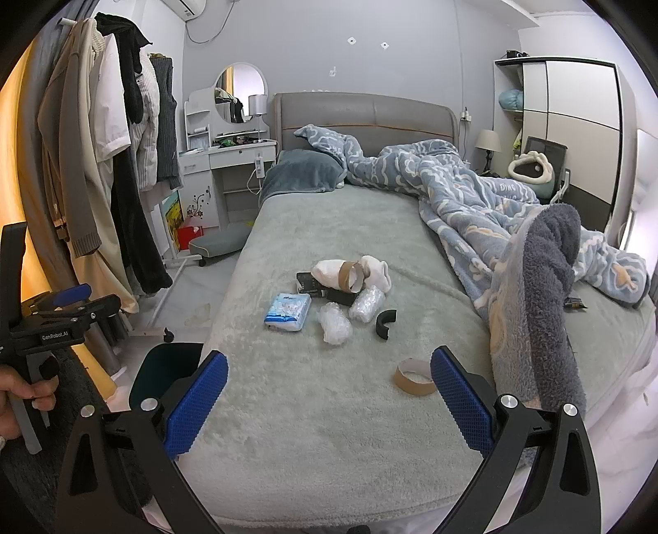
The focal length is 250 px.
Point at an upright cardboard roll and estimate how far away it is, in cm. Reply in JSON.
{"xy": [352, 276], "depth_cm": 39.5}
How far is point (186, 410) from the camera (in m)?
0.067
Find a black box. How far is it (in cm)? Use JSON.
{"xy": [306, 281], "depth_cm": 45.1}
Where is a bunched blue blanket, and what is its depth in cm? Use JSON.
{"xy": [535, 255], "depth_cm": 21.9}
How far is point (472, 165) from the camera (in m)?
2.060
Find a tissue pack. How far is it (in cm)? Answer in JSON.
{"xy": [288, 311], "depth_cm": 37.4}
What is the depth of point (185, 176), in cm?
153.4
